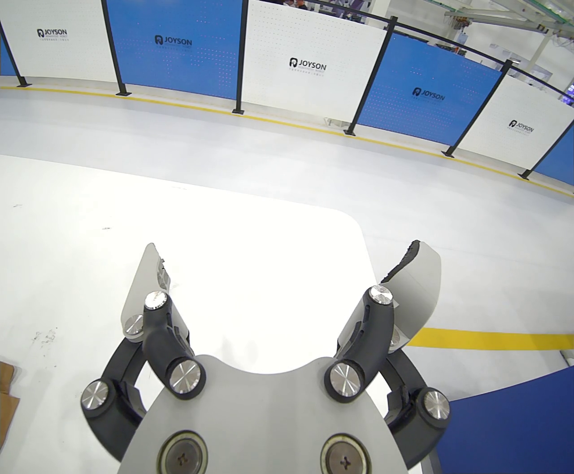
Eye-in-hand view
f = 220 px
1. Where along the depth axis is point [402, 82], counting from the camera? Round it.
roughly 2.1 m
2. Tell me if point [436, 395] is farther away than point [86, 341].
no
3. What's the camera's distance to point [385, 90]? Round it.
roughly 2.2 m
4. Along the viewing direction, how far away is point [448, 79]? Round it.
roughly 2.0 m
